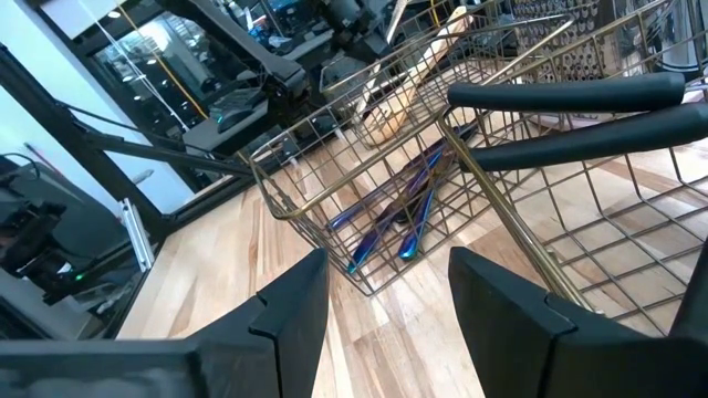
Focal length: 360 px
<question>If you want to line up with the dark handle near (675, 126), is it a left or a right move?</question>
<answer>Right.</answer>
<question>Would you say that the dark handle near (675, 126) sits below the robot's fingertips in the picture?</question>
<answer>No.</answer>
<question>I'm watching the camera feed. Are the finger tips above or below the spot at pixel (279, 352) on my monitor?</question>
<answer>Above.</answer>
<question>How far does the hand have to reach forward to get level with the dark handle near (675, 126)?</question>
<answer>About 7.2 centimeters.</answer>
